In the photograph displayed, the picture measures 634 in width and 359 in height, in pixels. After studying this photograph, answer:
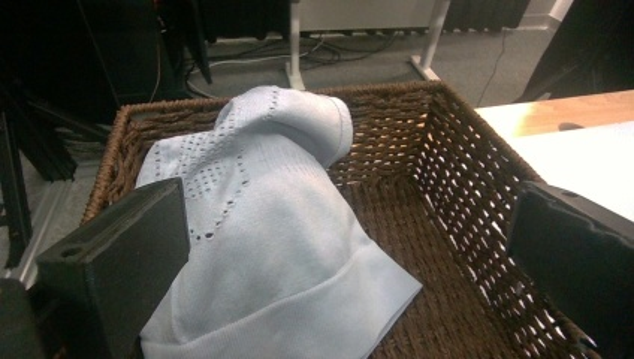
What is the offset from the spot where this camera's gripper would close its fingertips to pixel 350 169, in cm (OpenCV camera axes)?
(2.4, -1.8, 21.6)

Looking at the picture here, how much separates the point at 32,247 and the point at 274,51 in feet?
4.95

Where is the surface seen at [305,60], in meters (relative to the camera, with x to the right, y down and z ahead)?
(-0.066, -0.696, 1.885)

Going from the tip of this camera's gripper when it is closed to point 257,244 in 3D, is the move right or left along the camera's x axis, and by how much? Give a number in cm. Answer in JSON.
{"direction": "left", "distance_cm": 4.0}

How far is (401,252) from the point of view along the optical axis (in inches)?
11.55

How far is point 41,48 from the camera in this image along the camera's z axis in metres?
1.07

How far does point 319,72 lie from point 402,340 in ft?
5.62

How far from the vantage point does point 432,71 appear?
1886 millimetres

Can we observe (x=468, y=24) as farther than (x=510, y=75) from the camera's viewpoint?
Yes

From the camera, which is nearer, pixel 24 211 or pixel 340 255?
pixel 340 255

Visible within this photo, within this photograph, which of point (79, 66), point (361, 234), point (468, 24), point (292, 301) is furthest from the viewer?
point (468, 24)

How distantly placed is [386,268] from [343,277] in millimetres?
72

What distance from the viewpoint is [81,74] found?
3.780 feet

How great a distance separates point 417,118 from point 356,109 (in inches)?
2.55

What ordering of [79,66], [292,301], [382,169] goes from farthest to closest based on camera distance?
[79,66], [382,169], [292,301]

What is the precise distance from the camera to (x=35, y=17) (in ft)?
3.32

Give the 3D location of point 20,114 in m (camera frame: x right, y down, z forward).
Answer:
(-0.901, -0.200, 0.978)

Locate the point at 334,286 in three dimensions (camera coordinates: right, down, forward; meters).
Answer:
(0.010, 0.065, 0.199)

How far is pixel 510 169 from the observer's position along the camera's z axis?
0.22 meters

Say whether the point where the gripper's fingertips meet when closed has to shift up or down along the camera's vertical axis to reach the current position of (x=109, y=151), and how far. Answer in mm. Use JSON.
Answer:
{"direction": "up", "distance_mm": 25}

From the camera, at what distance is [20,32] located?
3.374 feet

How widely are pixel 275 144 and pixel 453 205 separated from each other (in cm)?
18.2

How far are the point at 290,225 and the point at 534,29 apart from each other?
3036 millimetres

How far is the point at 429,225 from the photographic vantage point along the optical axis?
31.5 cm

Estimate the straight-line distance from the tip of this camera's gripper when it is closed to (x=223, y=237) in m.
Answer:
0.07

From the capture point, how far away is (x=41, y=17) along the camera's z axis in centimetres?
101.7

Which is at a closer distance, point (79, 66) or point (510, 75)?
point (79, 66)
